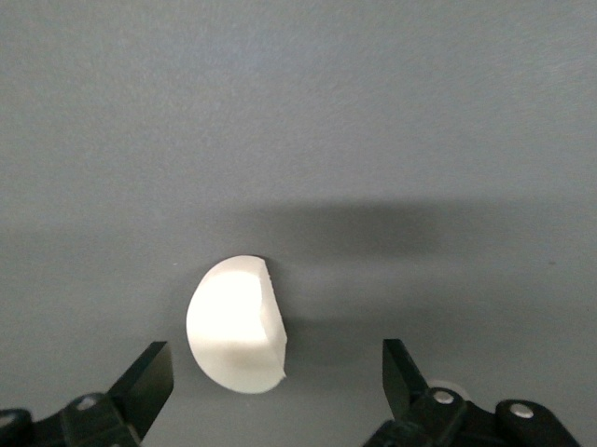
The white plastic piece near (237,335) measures 4.6 cm across.
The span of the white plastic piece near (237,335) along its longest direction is 6.5 cm.
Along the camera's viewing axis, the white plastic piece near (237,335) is 16.7 cm out.
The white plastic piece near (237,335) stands 3.5 cm high.
